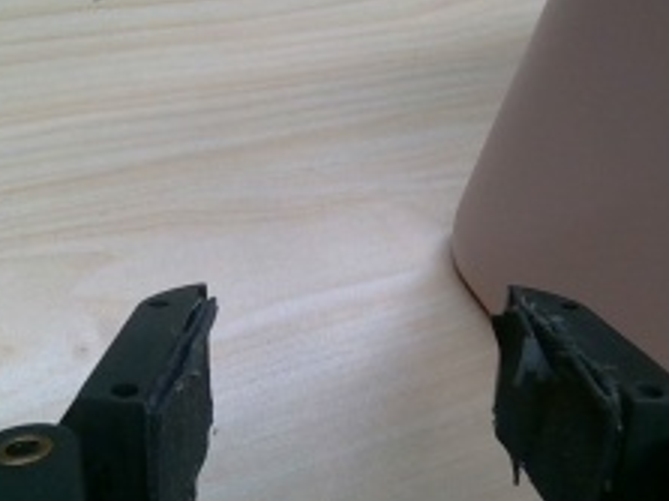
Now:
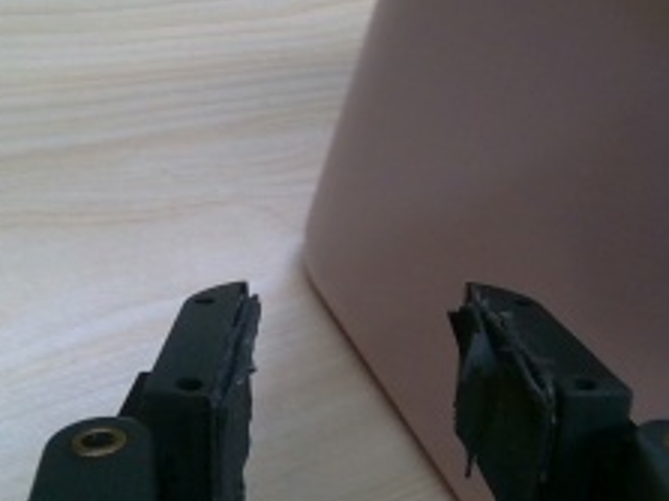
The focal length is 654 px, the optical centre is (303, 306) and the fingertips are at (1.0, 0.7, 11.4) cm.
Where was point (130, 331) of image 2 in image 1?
[287, 323]
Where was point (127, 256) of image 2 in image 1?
[279, 251]
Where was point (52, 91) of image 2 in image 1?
[200, 98]
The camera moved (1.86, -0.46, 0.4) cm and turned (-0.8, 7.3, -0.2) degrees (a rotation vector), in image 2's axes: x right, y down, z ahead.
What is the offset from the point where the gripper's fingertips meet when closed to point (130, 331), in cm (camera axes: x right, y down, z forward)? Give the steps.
Same point in image 1: (287, 323)
Lens distortion: small
Corrected for the turn = (287, 323) rotated by (0.8, -7.3, 0.2) degrees = (203, 314)
Disparity in x = 203 - 130 = 73 px
Pixels from centre = 203 - 303 = -100 px
Depth = (focal length · move right - pixels from centre · move ahead) / disparity = (654 · 1.86 - (-100) · 0.4) / 73 = (1216.44 - (-40)) / 73 = 1256.44 / 73 = 17.2 cm
Right of the camera = (x - centre x) · depth / focal length = (130 - 303) · 17.2 / 654 = -4.5 cm
Down from the camera = (y - centre y) · depth / focal length = (331 - 306) · 17.2 / 654 = 0.7 cm
Offset = (right, down, depth) - fingertips = (-4.5, 0.7, 17.2) - (1.0, 0.7, 11.4) = (-5.5, 0.0, 5.8) cm
Is that point where the fingertips would close? no
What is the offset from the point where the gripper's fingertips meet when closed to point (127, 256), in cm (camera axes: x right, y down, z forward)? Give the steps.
Same point in image 1: (279, 251)
Lens distortion: small
Corrected for the turn = (279, 251) rotated by (0.8, -7.3, 0.2) degrees = (195, 241)
Disparity in x = 195 - 127 = 68 px
Pixels from centre = 195 - 303 = -108 px
Depth = (focal length · move right - pixels from centre · move ahead) / disparity = (654 · 1.86 - (-108) · 0.4) / 68 = (1216.44 - (-43.2)) / 68 = 1259.64 / 68 = 18.5 cm
Right of the camera = (x - centre x) · depth / focal length = (127 - 303) · 18.5 / 654 = -5.0 cm
Down from the camera = (y - centre y) · depth / focal length = (256 - 306) · 18.5 / 654 = -1.4 cm
Offset = (right, down, depth) - fingertips = (-5.0, -1.4, 18.5) - (1.0, 0.7, 11.4) = (-6.0, -2.1, 7.1) cm
Is that point where the fingertips would close? no
